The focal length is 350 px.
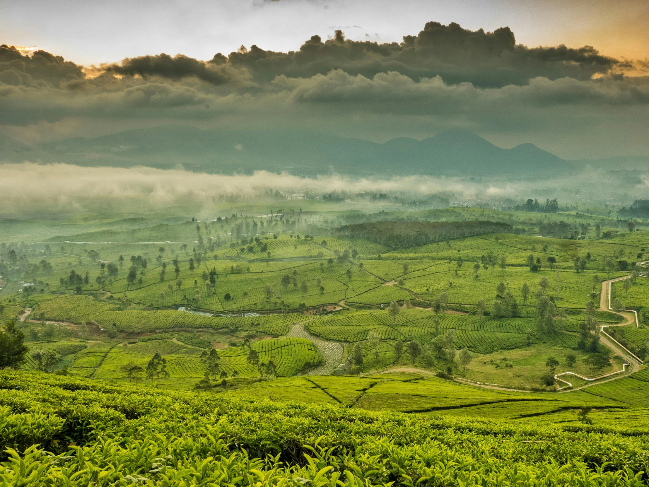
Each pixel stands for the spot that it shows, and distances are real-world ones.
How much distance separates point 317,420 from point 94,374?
7571 centimetres

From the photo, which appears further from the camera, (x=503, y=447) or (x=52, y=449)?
(x=503, y=447)

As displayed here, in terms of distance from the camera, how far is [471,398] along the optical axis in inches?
1551

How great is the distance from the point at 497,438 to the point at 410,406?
66.6 ft

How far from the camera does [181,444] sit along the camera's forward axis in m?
7.13

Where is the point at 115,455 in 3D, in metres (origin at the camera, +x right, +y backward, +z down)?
(-3.64, -6.05, 3.70)

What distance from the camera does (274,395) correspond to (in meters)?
38.0

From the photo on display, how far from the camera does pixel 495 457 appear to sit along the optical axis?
34.4 ft

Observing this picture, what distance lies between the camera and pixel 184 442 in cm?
709

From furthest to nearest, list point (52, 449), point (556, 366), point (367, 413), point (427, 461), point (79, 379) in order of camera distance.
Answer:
point (556, 366)
point (79, 379)
point (367, 413)
point (52, 449)
point (427, 461)

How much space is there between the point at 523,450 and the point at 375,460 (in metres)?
8.18

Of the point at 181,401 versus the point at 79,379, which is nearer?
the point at 181,401

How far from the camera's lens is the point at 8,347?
43000 mm

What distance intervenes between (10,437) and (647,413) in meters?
47.9

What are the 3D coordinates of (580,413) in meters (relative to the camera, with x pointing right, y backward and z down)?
(22.64, -30.75, 15.10)

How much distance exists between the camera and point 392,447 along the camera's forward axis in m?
7.50

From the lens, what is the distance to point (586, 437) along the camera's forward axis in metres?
16.2

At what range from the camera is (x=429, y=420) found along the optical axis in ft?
61.0

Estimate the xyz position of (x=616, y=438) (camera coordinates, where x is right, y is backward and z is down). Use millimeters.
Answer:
(13693, -16250, 9147)

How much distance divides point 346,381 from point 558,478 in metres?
47.0

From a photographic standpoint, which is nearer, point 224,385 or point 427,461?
point 427,461

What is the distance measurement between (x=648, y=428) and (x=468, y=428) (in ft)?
48.4

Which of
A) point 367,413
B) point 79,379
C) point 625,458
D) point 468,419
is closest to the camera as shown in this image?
point 625,458
